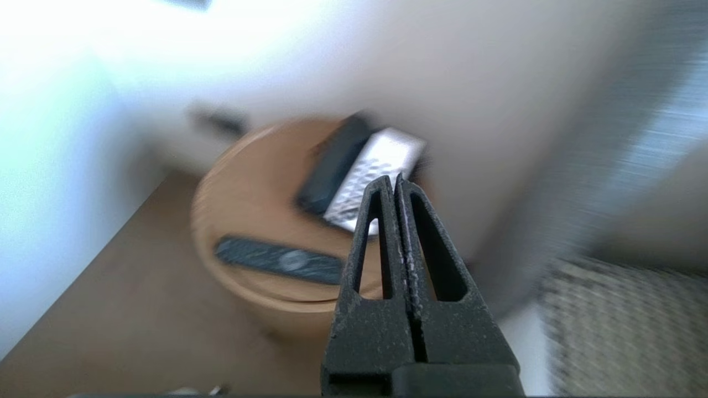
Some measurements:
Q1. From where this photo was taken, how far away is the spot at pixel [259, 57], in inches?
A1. approx. 29 inches

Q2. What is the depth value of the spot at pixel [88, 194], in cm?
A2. approx. 105 centimeters

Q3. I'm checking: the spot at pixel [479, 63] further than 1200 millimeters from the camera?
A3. no

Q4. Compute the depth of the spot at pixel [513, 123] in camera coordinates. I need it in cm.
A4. approx. 62 centimeters

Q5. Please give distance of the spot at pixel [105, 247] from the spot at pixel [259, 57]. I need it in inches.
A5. approx. 35 inches

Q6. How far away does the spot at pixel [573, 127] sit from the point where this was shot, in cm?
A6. approx. 58 centimeters

